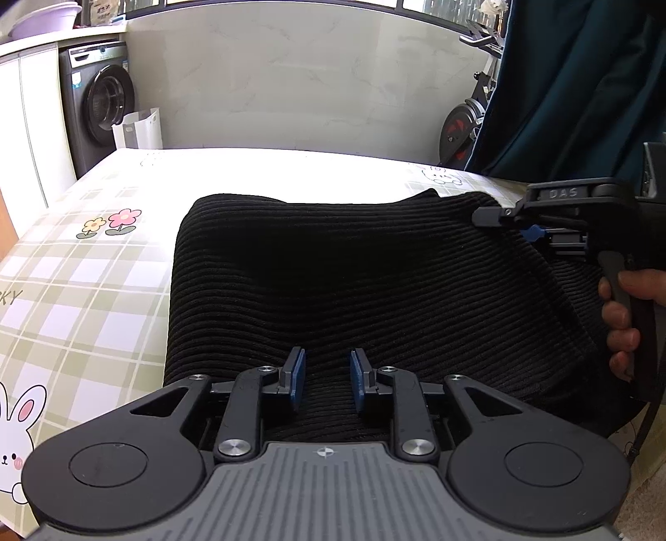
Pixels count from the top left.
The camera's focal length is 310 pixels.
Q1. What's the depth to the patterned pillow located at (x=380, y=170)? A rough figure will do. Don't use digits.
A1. Not found

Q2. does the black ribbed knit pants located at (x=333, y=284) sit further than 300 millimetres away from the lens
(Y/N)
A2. N

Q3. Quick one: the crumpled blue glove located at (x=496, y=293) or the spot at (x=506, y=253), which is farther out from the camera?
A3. Not in view

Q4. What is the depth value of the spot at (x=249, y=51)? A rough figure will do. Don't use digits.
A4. One thousand four hundred four millimetres

